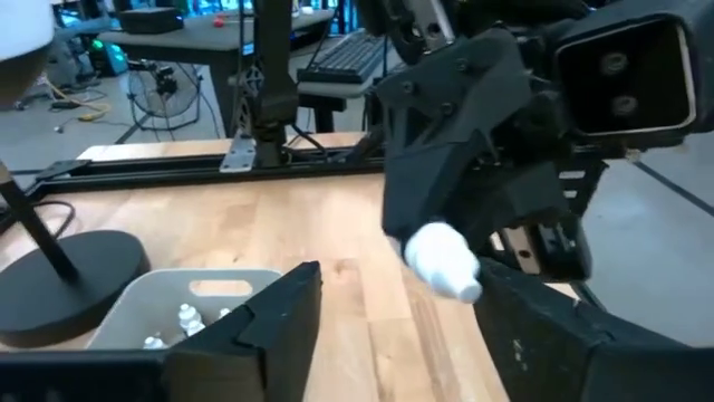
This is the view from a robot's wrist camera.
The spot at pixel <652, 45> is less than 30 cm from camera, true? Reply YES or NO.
YES
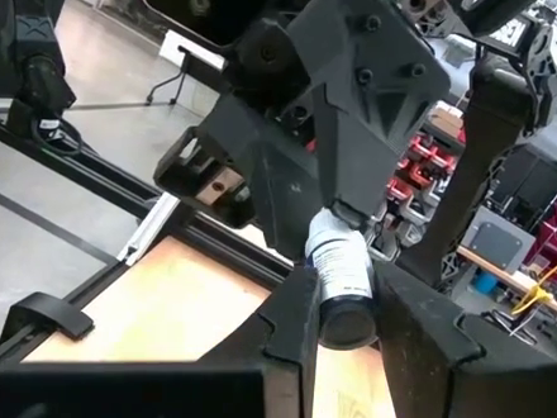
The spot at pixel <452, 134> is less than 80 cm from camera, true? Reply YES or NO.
NO
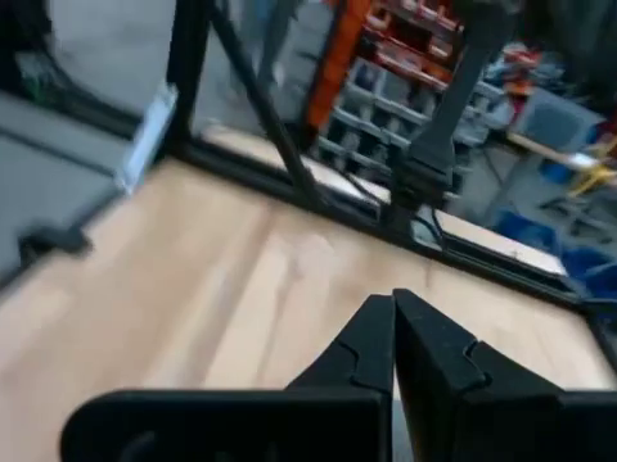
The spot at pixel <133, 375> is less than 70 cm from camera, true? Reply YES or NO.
YES
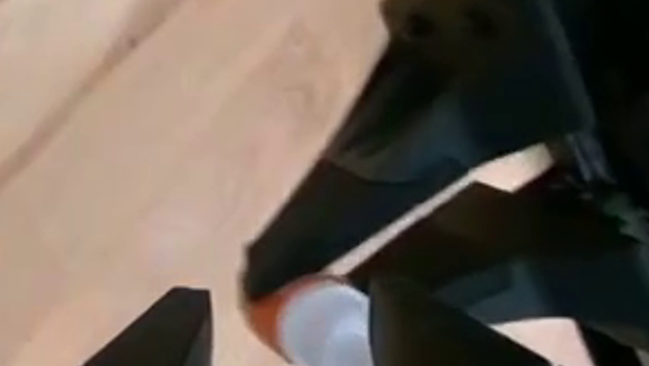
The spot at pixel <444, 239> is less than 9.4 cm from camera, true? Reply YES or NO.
NO
